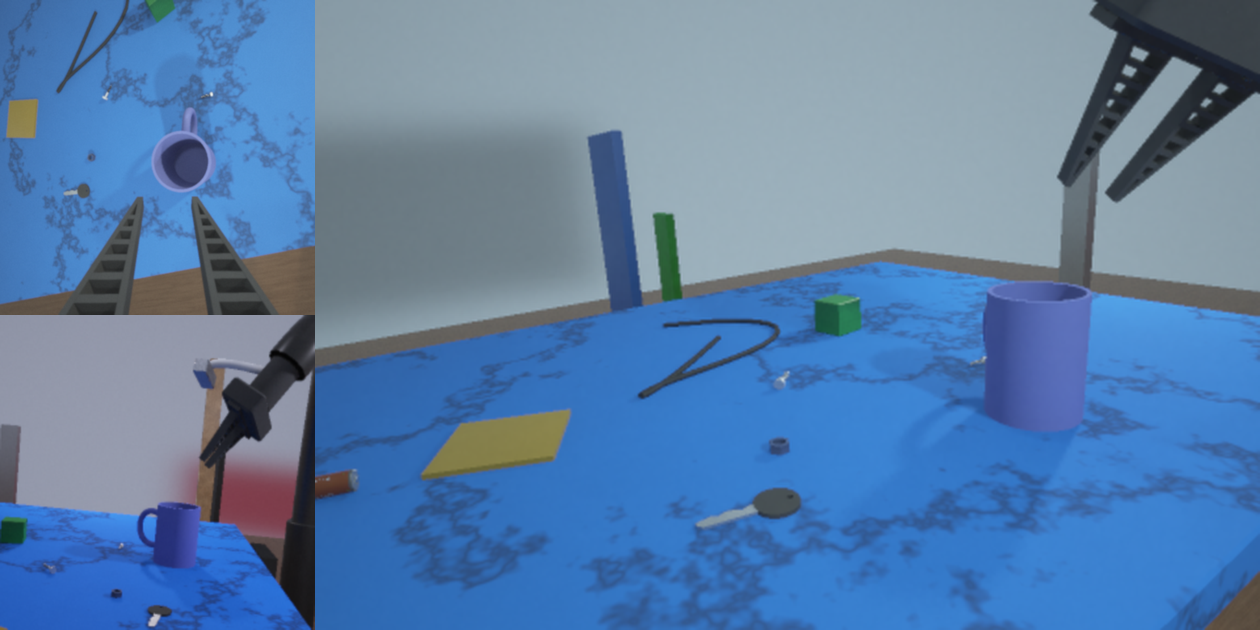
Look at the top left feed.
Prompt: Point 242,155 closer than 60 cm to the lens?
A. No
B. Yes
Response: B

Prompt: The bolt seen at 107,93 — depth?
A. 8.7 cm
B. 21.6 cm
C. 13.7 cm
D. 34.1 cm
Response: D

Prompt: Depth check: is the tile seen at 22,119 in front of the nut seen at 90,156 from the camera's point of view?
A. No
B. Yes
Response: A

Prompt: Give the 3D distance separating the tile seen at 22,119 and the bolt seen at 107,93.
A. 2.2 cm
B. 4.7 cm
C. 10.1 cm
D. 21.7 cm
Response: D

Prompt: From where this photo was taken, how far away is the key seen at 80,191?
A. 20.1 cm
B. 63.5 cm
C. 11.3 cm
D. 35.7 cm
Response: D

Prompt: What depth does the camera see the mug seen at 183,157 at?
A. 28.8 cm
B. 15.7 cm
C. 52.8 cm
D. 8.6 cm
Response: A

